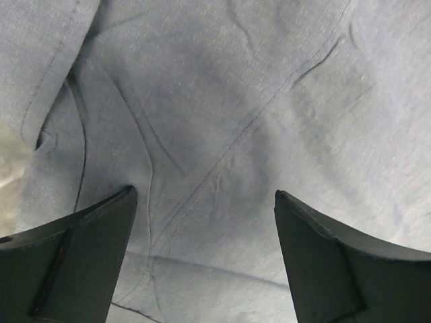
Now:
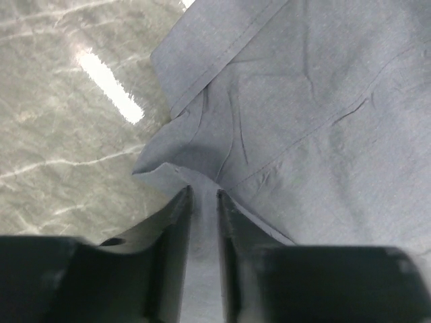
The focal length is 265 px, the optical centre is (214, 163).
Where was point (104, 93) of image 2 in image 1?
out of view
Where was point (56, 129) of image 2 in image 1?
out of view
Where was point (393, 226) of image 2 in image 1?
[395, 194]
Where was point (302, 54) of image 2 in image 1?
out of view
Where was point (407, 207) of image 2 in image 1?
[410, 167]
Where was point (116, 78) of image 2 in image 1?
out of view
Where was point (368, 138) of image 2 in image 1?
[350, 93]
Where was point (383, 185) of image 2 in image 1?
[377, 149]
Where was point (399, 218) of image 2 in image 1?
[401, 183]
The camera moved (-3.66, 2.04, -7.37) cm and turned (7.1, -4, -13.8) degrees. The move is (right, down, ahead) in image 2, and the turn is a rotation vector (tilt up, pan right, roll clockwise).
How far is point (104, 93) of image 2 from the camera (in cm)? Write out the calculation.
Match in image 1: out of view, so can't triangulate
Estimated depth ≈ 19.2 cm
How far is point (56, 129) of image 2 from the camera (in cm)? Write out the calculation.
Match in image 1: out of view, so can't triangulate
Estimated depth ≈ 19.9 cm
